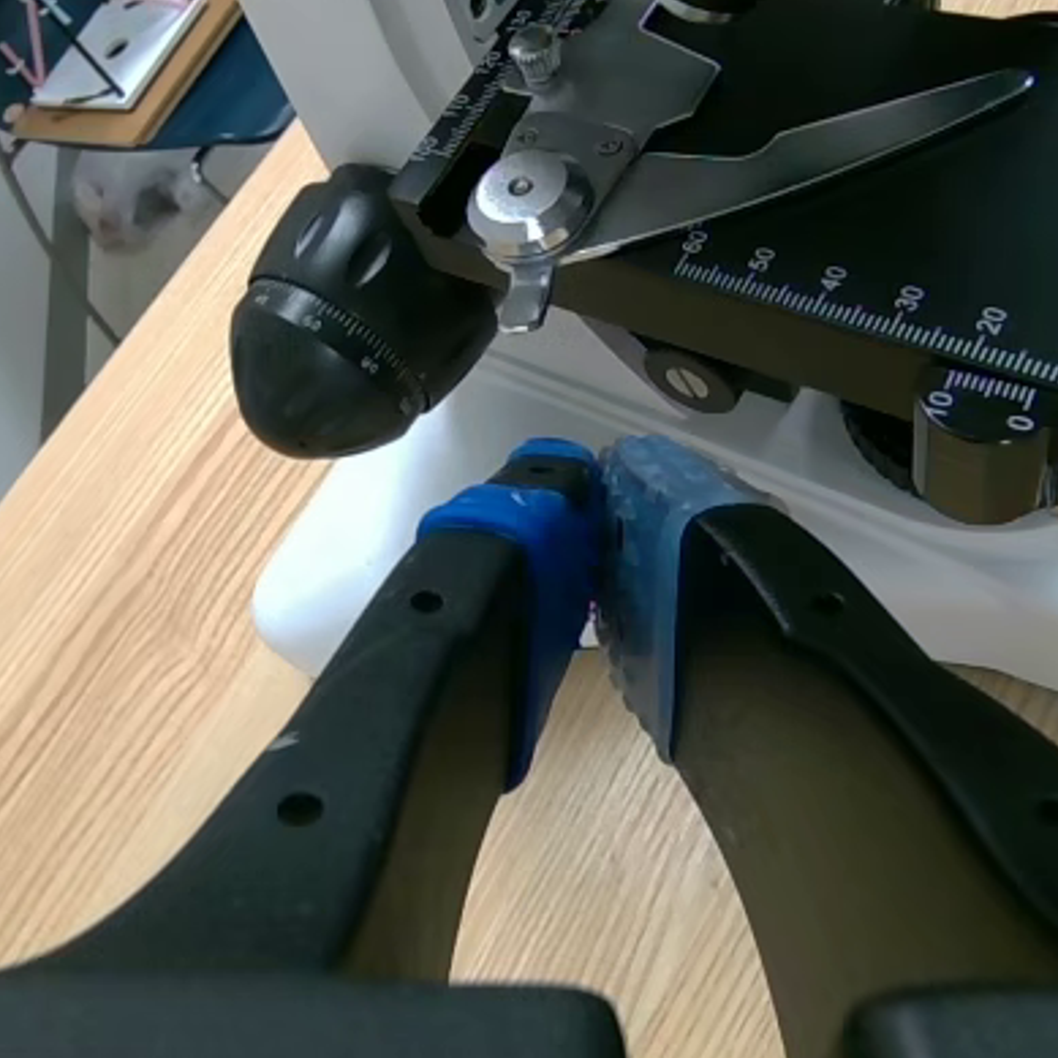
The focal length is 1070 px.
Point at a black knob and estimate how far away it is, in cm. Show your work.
Location: (352, 335)
Endpoints: (268, 244), (417, 413)
Size in the image = sqrt((417 - 268)^2 + (413 - 244)^2) = 225 px
Real size ≈ 4.7 cm
Depth = focal length * real size / size in the image = 1070 * 4.7 / 225 = 22.4 cm
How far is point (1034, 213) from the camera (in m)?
0.13
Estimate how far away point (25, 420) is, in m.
1.37
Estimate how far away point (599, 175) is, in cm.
14.8
